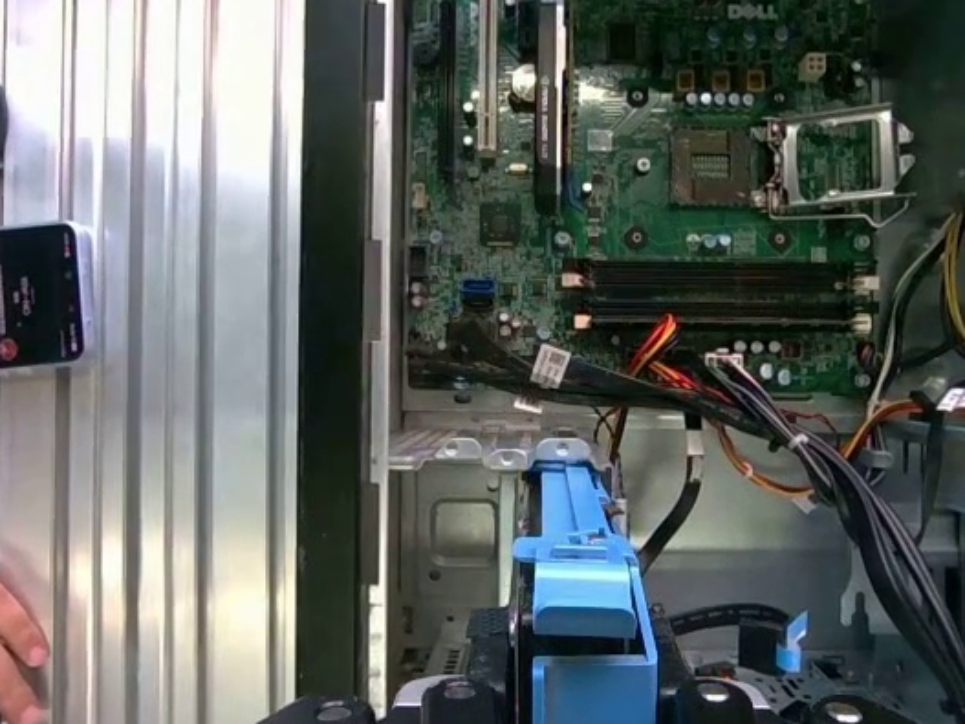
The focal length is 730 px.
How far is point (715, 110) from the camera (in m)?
0.380
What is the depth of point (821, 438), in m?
0.354
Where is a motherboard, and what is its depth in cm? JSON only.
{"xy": [599, 103], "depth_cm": 38.2}
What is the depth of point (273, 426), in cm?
39.4
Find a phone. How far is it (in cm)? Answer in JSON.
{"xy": [17, 279], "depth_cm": 38.8}
